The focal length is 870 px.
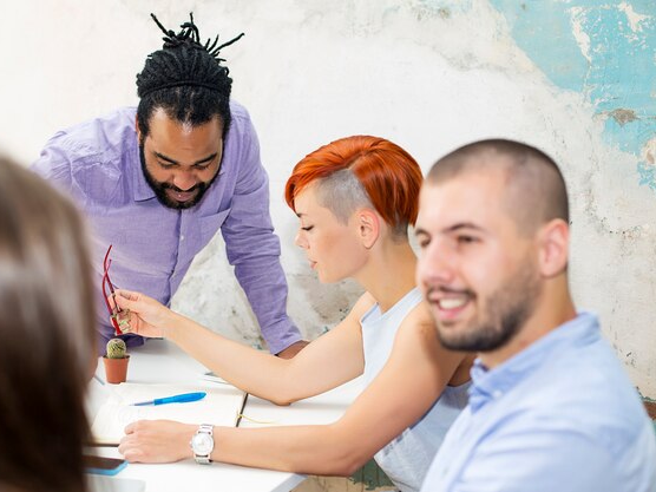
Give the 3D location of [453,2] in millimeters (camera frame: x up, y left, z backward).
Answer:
(734, -380, -2641)

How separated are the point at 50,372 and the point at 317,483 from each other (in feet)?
8.05

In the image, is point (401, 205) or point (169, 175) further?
point (169, 175)

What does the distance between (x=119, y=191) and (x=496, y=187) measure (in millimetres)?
1380

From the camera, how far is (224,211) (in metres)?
2.51

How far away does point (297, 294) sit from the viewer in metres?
2.91

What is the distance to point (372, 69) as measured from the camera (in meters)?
2.74

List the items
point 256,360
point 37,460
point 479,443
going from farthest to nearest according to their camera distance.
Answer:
point 256,360 > point 479,443 > point 37,460

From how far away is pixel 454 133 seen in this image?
270 cm

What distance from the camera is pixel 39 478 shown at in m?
0.68

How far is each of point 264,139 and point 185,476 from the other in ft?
4.83

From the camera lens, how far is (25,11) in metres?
2.99

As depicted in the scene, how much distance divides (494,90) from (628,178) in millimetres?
470

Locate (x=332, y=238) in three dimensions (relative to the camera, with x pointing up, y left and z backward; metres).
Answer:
(0.02, -0.01, -1.96)

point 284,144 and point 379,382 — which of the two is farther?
point 284,144

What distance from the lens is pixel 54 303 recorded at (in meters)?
0.67

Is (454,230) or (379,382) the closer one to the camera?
(454,230)

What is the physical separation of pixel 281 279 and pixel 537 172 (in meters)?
1.43

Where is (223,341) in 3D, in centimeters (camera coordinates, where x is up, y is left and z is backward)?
(-24, 26, -217)

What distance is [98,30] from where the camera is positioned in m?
2.95

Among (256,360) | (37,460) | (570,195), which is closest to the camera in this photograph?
(37,460)

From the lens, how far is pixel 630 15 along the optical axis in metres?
2.52

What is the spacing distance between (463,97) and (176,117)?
3.12 ft
